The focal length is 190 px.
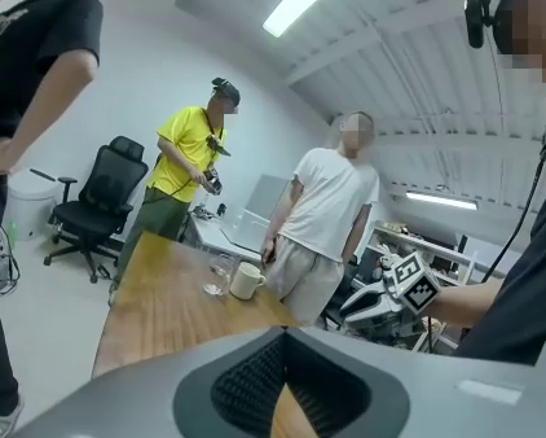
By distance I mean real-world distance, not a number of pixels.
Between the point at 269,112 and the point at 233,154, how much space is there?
2.402ft

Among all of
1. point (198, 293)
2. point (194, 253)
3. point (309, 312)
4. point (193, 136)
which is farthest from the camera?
point (193, 136)

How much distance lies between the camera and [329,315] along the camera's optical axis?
2540mm

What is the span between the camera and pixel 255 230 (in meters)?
1.365

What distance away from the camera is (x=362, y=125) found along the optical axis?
38.30 inches

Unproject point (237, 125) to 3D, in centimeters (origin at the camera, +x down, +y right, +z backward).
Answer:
(-109.6, -41.9, -215.8)

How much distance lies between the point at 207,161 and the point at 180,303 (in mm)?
1170

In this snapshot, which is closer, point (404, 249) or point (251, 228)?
point (251, 228)

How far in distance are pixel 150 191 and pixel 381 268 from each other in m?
2.142

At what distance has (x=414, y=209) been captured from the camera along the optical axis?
366.2cm

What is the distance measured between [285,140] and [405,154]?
1951mm

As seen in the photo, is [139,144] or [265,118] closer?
[139,144]

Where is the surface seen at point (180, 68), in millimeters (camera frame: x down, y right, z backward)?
(-1619, -1000, -1713)

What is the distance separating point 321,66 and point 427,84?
1.103 metres

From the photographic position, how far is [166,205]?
1291 mm

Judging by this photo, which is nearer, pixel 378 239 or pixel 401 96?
pixel 401 96

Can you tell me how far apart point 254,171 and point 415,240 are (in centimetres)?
294.4

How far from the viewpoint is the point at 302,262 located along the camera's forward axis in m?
1.016

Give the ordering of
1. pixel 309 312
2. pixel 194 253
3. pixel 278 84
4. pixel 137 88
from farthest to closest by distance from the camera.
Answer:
pixel 278 84, pixel 137 88, pixel 309 312, pixel 194 253

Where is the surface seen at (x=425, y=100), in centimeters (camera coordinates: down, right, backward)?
(-131.7, 162.8, -160.6)

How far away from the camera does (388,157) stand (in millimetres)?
2981

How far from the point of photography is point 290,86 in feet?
7.725

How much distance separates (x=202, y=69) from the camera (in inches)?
71.72
